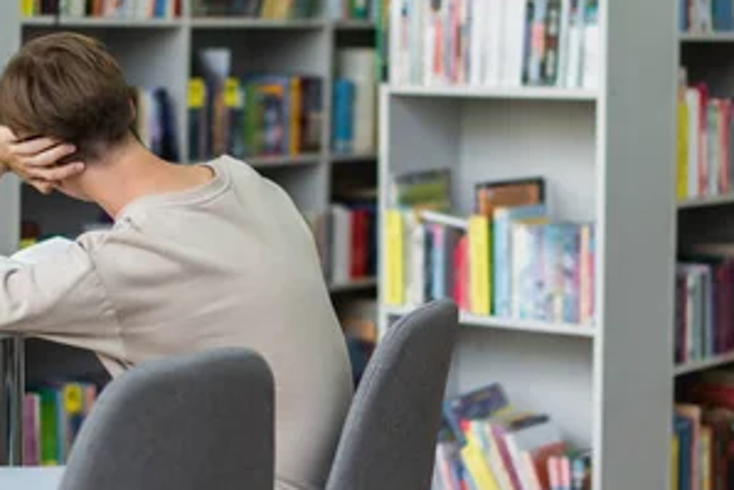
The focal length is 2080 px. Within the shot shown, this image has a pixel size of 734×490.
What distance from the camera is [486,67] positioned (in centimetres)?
528

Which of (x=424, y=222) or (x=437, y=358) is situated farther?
(x=424, y=222)

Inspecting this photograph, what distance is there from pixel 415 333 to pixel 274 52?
410 centimetres

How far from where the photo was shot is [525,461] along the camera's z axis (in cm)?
522

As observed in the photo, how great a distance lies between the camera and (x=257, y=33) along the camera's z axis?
7.10 metres

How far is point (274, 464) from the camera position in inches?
114

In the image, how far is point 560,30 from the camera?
5131mm

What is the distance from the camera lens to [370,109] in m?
7.18

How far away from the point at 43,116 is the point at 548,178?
251 centimetres

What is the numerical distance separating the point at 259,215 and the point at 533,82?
7.09 ft

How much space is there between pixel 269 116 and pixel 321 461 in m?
3.69

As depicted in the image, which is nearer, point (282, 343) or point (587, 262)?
point (282, 343)

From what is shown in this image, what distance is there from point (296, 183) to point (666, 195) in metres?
1.98

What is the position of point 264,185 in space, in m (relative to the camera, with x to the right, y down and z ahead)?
(-0.16, -0.09, 3.23)

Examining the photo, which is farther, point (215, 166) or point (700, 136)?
point (700, 136)

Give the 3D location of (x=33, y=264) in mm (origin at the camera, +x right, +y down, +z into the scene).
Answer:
(-515, 30, 3200)

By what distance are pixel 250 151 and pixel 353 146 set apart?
57cm

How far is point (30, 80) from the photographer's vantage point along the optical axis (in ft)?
10.5

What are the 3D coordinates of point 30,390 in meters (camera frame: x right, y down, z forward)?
(-0.97, 0.42, 5.99)

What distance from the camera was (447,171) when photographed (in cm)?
559

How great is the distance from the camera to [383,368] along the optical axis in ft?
10.1
